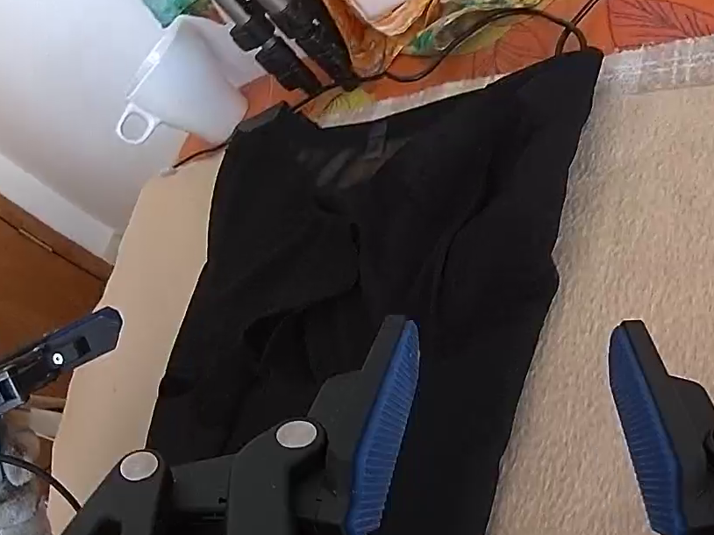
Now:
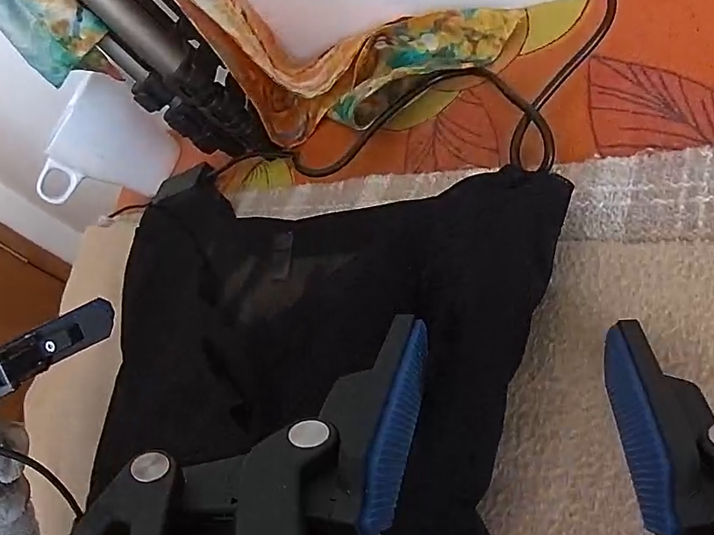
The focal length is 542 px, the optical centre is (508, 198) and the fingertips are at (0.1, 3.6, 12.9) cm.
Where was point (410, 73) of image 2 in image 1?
[476, 9]
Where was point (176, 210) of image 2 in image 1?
[267, 130]
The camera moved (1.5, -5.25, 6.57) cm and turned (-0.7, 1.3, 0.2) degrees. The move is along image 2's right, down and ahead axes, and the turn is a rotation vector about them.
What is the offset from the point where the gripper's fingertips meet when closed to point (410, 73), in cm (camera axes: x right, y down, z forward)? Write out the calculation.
Same point in image 1: (476, 9)
Lens distortion: too large to triangulate
Depth by eye ≈ 21.1 cm
Right of the camera ≈ -4.0 cm
Down from the camera ≈ -5.0 cm
From the fingertips = (right, down, depth) − fingertips = (-4.0, -5.0, 21.1) − (0.1, 3.6, 12.9) = (-4.1, -8.6, 8.2) cm
Would closing now pinch that exact spot? no
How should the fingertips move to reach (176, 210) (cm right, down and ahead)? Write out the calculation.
Same point in image 1: (267, 130)
Lens distortion: too large to triangulate
Depth by eye ≈ 26.6 cm
Right of the camera ≈ -18.9 cm
Down from the camera ≈ 0.7 cm
From the fingertips = (right, down, depth) − fingertips = (-18.9, 0.7, 26.6) − (0.1, 3.6, 12.9) = (-19.0, -2.9, 13.7) cm
Would closing now pinch that exact spot? no
